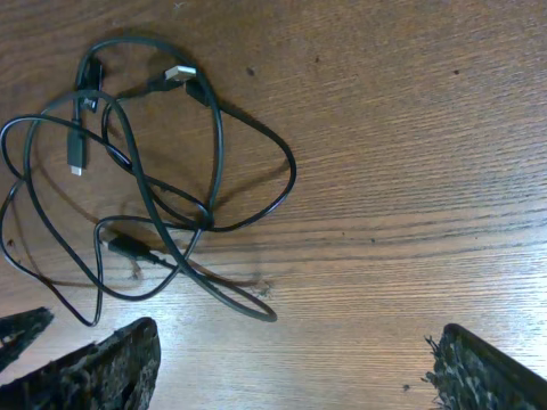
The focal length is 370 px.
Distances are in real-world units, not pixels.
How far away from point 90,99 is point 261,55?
0.13 m

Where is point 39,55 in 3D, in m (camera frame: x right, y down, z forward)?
(-0.157, -0.101, 0.260)

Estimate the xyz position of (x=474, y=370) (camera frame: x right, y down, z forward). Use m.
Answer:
(0.041, 0.034, 0.072)

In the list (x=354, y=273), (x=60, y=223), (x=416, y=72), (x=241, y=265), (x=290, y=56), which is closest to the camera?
(x=416, y=72)

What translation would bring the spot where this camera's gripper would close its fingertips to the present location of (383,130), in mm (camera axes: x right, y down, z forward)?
(52, -75, 100)

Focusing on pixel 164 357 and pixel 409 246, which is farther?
pixel 164 357

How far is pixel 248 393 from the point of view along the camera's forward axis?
30.7cm

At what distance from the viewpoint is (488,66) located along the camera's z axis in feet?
0.55

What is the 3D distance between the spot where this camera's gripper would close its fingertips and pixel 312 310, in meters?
0.17

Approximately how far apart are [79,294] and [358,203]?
0.868ft

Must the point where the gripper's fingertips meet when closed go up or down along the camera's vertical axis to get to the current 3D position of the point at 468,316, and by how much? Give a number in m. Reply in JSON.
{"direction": "down", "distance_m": 0.033}

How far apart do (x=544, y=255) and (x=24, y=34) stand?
1.146 ft

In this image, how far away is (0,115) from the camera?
0.29 metres

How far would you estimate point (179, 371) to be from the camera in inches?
12.94

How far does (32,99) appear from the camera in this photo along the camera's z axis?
277 millimetres

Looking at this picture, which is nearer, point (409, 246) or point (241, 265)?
point (409, 246)

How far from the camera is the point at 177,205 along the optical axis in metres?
0.26

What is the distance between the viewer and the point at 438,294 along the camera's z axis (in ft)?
0.71

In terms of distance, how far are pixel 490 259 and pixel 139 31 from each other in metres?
0.24

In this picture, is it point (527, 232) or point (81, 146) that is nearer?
point (527, 232)

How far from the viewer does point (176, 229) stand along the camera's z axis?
0.890 feet

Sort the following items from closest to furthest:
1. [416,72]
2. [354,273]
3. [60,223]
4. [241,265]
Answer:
[416,72], [354,273], [241,265], [60,223]

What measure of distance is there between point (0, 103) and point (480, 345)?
1.124 feet

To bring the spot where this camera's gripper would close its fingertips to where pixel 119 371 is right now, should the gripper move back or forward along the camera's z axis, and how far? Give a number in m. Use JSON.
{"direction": "back", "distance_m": 0.018}

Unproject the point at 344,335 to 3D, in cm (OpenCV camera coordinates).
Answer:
(4.9, 9.0, 25.1)

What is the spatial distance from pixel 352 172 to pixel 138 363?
155 mm

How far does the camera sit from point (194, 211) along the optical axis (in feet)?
0.85
